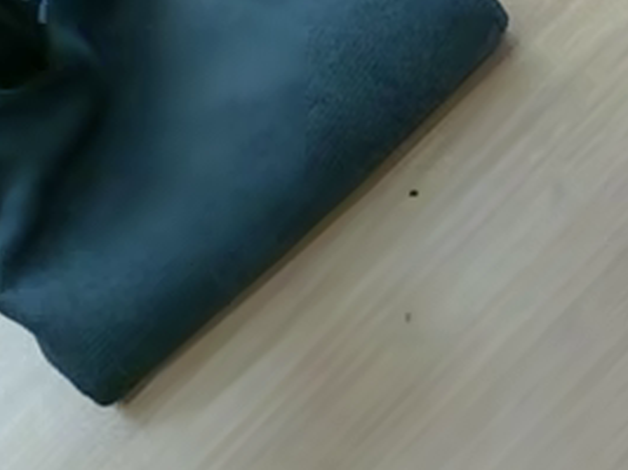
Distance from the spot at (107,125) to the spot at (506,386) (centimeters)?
18.7
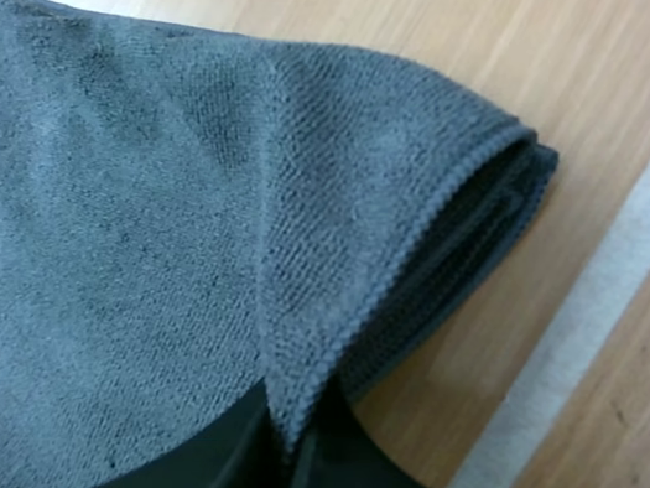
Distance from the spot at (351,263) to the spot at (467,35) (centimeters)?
7.9
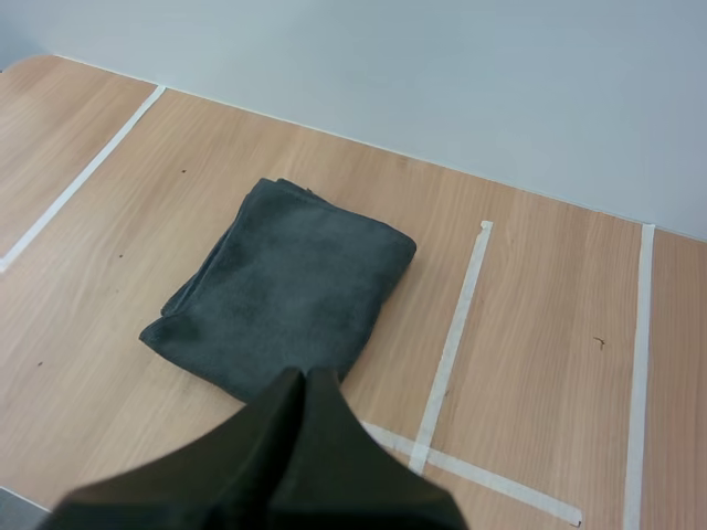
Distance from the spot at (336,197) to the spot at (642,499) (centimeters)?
38.7
